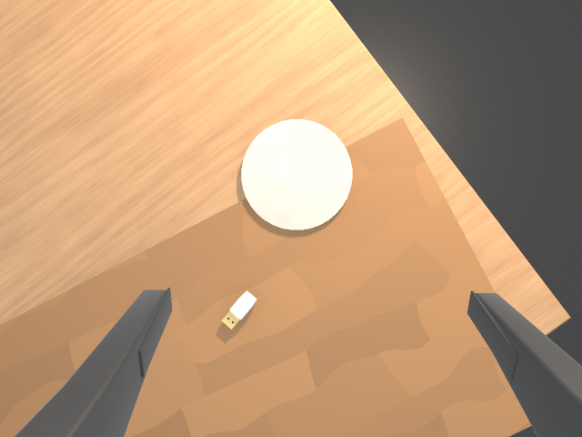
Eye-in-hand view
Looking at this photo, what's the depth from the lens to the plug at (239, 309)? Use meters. About 0.416 m.
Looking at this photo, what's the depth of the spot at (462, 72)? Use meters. The depth is 1.204 m.
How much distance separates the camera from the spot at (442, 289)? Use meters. Its depth is about 0.419 m.
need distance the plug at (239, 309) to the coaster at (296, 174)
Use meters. The distance is about 0.131 m.
